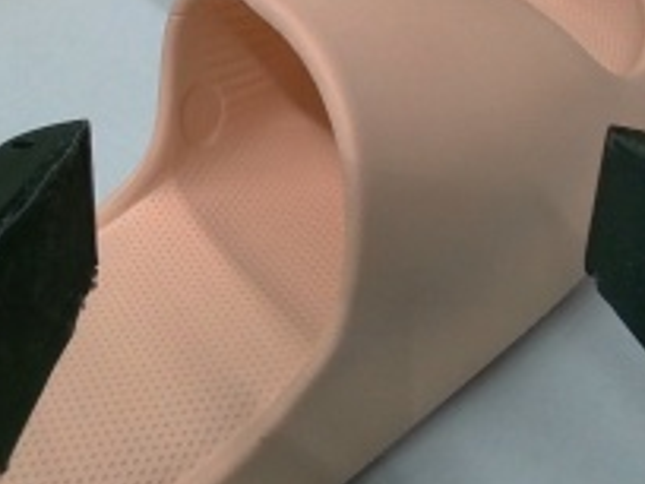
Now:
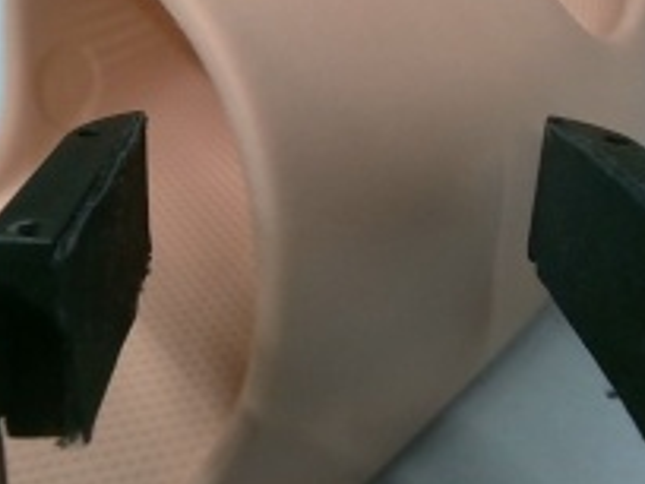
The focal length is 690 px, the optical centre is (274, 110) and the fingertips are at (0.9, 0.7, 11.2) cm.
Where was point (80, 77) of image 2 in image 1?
[211, 109]
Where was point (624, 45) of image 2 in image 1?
[640, 82]
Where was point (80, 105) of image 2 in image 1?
[210, 131]
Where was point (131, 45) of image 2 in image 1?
[248, 86]
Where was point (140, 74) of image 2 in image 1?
[253, 109]
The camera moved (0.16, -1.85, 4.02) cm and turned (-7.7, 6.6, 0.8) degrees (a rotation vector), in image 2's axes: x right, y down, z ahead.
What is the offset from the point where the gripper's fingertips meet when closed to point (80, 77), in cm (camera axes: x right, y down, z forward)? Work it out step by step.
Same point in image 1: (211, 109)
Lens distortion: small
Corrected for the turn = (211, 109) rotated by (7.7, -6.6, -0.8) degrees = (128, 16)
Parallax in y = 16 - 77 = -61 px
Pixels from centre = 16 - 110 = -94 px
Depth = (focal length * move down - pixels from centre * move ahead) / parallax = (690 * (-1.85) - (-94) * 4.02) / (-61) = (-1276.5 - (-377.88)) / (-61) = -898.62 / (-61) = 14.7 cm
Right of the camera = (x - centre x) * depth / focal length = (80 - 274) * 14.7 / 690 = -4.1 cm
Down from the camera = (y - centre y) * depth / focal length = (77 - 110) * 14.7 / 690 = -0.7 cm
From the fingertips = (right, down, depth) - fingertips = (-4.1, -0.7, 14.7) - (0.9, 0.7, 11.2) = (-5.0, -1.4, 3.5) cm
If I closed now, would that point be between the fingertips? no
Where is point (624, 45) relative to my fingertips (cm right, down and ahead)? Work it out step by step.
Same point in image 1: (640, 82)
Lens distortion: small
Corrected for the turn = (640, 82) rotated by (7.7, -6.6, -0.8) degrees = (547, -13)
Parallax in x = 547 - 624 = -77 px
Pixels from centre = 547 - 274 = 273 px
Depth = (focal length * move right - pixels from centre * move ahead) / parallax = (690 * 0.16 - 273 * 4.02) / (-77) = (110.4 - 1097.46) / (-77) = -987.06 / (-77) = 12.8 cm
Right of the camera = (x - centre x) * depth / focal length = (624 - 274) * 12.8 / 690 = 6.5 cm
Down from the camera = (y - centre y) * depth / focal length = (45 - 110) * 12.8 / 690 = -1.2 cm
From the fingertips = (right, down, depth) - fingertips = (6.5, -1.2, 12.8) - (0.9, 0.7, 11.2) = (5.6, -1.9, 1.6) cm
If I closed now, would that point be between the fingertips? no
